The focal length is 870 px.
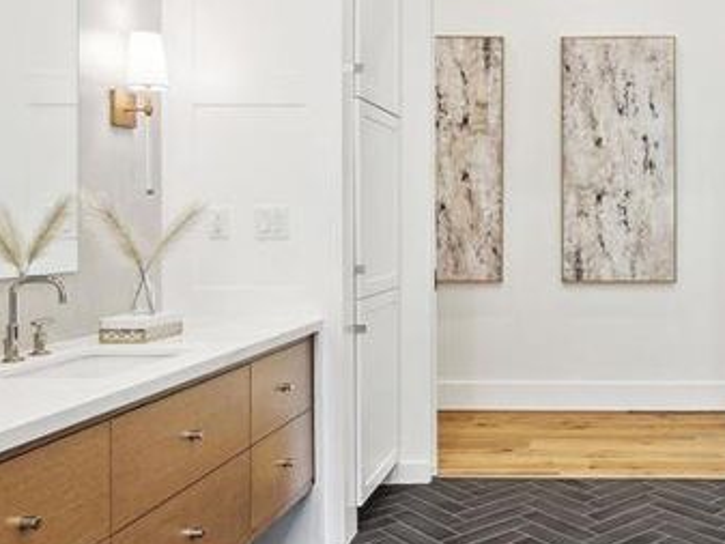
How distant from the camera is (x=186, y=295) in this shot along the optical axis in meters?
3.33

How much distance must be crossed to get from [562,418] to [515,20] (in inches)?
94.3

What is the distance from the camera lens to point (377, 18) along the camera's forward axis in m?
3.48

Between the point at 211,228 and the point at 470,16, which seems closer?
the point at 211,228

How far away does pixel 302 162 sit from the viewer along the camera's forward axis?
125 inches

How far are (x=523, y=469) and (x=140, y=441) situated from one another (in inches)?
89.9

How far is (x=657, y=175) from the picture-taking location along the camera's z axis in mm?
4969

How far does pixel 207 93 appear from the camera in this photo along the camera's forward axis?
3.28 meters

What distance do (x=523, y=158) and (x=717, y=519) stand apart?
8.72 ft

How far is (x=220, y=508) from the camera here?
2.52m

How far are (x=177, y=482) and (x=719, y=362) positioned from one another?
3.68 metres

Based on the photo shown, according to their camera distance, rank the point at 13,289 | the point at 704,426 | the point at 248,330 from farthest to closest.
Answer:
the point at 704,426
the point at 248,330
the point at 13,289

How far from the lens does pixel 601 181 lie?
5068 millimetres

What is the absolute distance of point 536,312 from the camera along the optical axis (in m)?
5.26

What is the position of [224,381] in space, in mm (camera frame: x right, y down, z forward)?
(-337, 290, 2535)

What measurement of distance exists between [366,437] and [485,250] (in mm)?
2118

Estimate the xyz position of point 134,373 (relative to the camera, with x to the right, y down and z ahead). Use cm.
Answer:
(-49, 23, 221)

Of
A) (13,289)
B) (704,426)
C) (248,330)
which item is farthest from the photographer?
(704,426)

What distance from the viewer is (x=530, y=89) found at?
17.0 ft

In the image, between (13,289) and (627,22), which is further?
(627,22)

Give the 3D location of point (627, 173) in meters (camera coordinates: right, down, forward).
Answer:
(1.58, -0.59, 5.02)

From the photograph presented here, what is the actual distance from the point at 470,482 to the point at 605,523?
0.77 m

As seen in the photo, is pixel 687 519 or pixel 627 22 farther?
pixel 627 22
